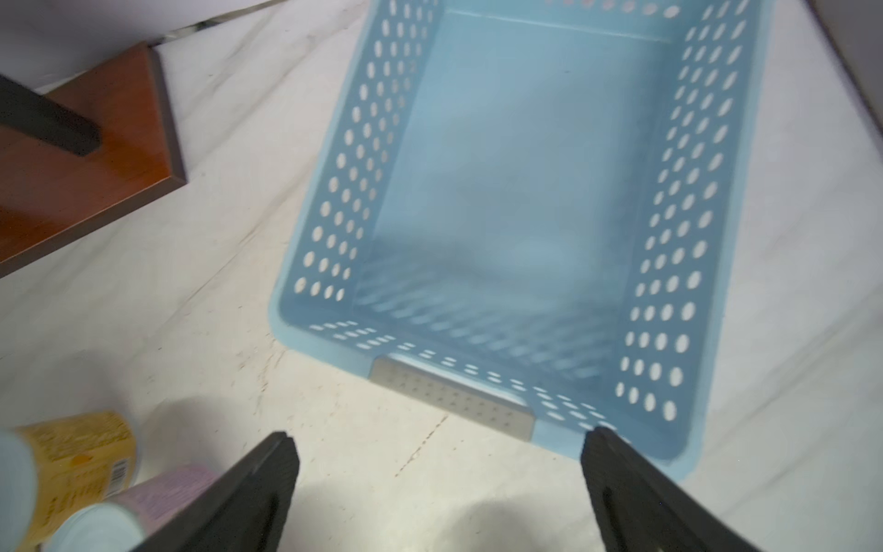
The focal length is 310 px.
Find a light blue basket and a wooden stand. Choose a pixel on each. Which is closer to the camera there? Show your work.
Light blue basket: at (541, 133), depth ≈ 24.9 cm
Wooden stand: at (124, 181), depth ≈ 28.2 cm
Compare the depths: 24.9 < 28.2
Answer: light blue basket
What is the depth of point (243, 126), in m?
0.29
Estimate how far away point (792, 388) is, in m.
0.20
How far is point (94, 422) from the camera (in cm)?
23.8
